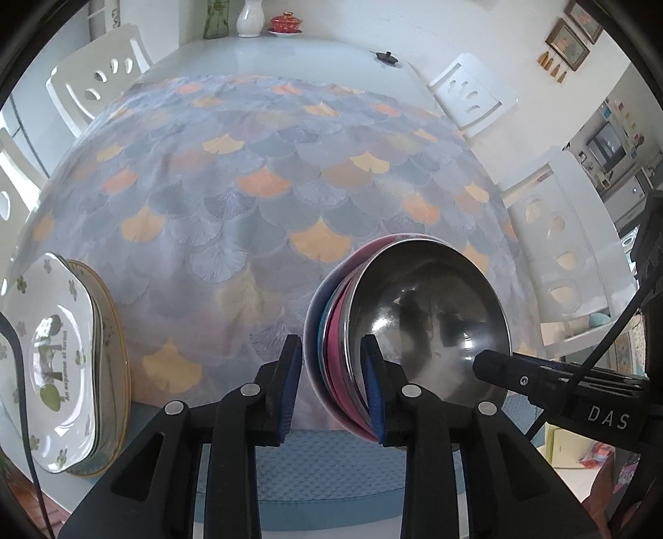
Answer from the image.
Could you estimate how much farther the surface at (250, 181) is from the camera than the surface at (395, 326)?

100 millimetres.

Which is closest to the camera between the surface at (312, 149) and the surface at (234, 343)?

The surface at (234, 343).

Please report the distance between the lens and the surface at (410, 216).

287 millimetres.

